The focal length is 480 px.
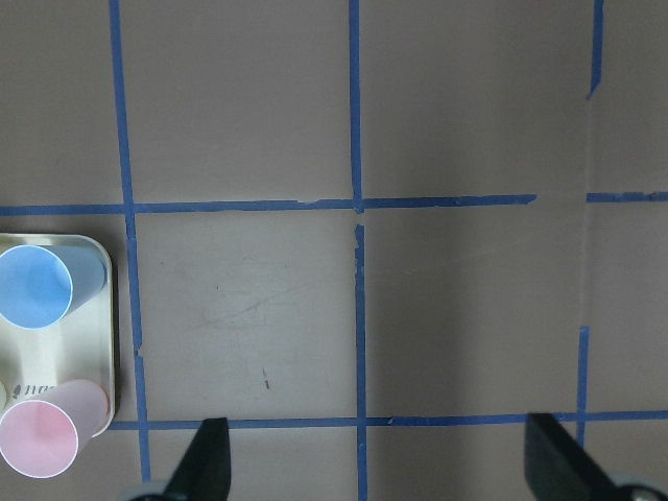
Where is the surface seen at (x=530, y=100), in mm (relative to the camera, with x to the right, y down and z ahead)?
(198, -155, 493)

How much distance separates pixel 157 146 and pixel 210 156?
0.184 feet

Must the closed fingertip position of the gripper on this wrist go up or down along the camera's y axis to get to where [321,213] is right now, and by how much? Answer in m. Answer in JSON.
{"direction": "up", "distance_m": 0.099}

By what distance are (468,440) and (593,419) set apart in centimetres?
13.9

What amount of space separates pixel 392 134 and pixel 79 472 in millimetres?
508

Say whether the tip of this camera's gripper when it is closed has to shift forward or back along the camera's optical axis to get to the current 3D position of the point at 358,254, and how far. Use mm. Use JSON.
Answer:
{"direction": "forward", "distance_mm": 352}

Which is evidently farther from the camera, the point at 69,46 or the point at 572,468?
the point at 69,46

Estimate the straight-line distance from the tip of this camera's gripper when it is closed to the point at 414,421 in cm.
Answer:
40.0

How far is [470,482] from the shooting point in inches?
21.26

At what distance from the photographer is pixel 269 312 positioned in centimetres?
52.1

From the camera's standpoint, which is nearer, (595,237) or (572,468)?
(572,468)

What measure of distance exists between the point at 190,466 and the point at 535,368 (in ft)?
1.59

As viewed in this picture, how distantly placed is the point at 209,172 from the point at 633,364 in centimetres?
49.9

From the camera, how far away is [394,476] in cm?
54.0

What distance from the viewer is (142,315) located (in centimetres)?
52.3

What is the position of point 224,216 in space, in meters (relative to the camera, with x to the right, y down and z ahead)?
(-0.118, -0.038, 0.510)

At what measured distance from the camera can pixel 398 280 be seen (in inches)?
20.29

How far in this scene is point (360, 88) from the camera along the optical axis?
49.4cm

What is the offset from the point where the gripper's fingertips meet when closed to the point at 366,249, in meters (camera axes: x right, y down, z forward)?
(0.019, -0.060, 0.352)

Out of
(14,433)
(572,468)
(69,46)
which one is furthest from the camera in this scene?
(69,46)

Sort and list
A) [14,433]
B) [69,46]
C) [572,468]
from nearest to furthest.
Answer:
[572,468] → [14,433] → [69,46]

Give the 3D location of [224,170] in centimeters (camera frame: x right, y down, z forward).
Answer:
(-11.7, -8.5, 50.4)

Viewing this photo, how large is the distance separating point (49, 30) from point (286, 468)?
1.723ft

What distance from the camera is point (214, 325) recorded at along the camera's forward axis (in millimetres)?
523

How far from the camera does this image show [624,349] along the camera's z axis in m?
0.52

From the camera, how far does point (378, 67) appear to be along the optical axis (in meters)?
0.49

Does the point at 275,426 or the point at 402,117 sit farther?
the point at 275,426
